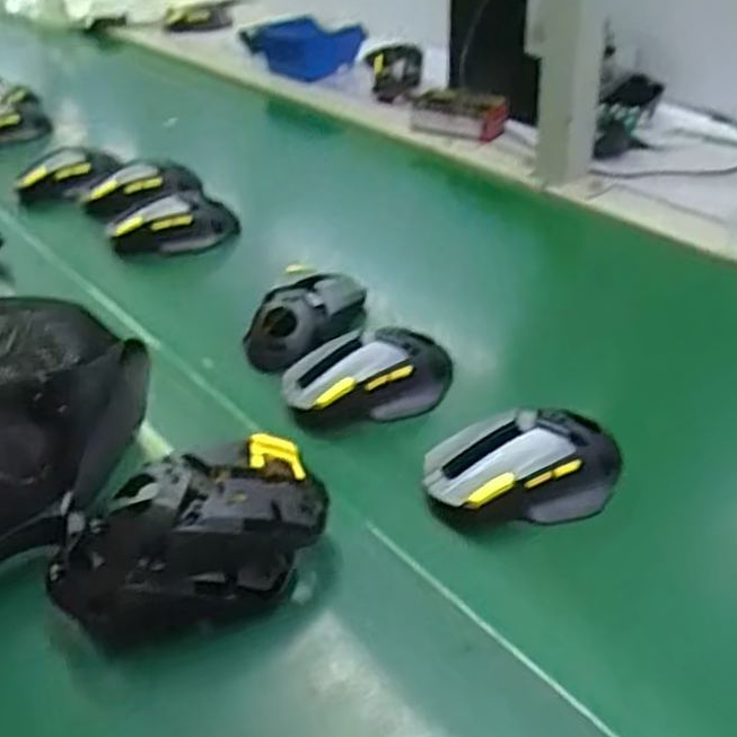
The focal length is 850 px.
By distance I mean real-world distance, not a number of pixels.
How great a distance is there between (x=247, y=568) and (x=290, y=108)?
31.71 inches

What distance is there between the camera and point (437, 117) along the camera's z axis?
91.5 cm

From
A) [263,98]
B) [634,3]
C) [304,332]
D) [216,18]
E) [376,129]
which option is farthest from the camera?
[216,18]

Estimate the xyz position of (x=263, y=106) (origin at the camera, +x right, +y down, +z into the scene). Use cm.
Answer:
(-13.9, -34.6, 113.3)

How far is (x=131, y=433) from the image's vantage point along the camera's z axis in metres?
0.539

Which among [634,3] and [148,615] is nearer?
[148,615]

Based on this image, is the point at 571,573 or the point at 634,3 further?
the point at 571,573

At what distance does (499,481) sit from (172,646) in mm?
187

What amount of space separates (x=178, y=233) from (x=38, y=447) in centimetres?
30.7

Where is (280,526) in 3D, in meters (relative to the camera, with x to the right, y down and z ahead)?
(-0.043, 0.078, 0.420)

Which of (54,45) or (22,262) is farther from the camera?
(54,45)

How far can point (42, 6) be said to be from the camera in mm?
1365

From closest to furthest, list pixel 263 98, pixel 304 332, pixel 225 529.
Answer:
pixel 225 529, pixel 304 332, pixel 263 98

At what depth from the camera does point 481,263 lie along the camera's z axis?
0.931 metres

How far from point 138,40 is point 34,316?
3.000 ft

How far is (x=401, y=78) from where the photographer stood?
1051 mm

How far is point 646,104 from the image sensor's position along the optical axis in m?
0.925

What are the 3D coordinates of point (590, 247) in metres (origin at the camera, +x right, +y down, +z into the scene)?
(0.217, -0.118, 0.832)

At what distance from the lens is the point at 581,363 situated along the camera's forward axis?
922 mm

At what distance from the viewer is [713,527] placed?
3.237 feet

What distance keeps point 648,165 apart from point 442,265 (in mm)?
240

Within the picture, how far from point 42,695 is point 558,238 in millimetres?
625

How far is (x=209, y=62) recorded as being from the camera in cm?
116.9
